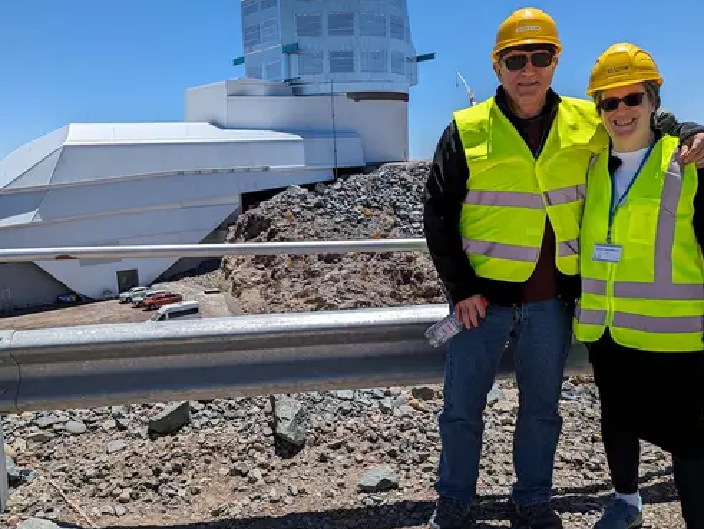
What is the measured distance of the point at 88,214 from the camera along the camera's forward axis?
75.5ft

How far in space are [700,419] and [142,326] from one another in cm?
246

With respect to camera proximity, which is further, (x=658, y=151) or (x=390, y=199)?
(x=390, y=199)

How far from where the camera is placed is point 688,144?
2684mm

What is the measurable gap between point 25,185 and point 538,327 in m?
22.7

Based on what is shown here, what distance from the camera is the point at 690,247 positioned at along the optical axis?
8.95 ft

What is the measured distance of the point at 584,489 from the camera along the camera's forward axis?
11.6 ft

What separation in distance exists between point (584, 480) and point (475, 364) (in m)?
1.12

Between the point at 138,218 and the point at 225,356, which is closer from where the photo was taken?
the point at 225,356

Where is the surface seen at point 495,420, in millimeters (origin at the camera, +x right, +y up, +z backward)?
(883, -966, -4288)

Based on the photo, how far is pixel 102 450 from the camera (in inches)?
154

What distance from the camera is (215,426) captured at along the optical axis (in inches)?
162

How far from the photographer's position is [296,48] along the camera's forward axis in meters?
38.8

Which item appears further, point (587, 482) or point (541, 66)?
point (587, 482)

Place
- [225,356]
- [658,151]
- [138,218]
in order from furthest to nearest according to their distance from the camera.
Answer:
[138,218], [225,356], [658,151]

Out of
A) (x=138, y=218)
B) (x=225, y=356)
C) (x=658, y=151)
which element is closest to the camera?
(x=658, y=151)

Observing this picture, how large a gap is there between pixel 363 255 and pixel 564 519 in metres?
15.8

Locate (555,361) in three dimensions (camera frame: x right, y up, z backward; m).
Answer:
(0.88, -0.42, -3.04)

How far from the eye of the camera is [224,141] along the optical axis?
27280mm

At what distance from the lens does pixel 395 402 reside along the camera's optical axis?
175 inches

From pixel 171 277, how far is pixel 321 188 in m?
7.94

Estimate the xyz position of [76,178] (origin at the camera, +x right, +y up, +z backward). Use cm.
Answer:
(-936, 292, -2290)

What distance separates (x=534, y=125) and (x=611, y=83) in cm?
35
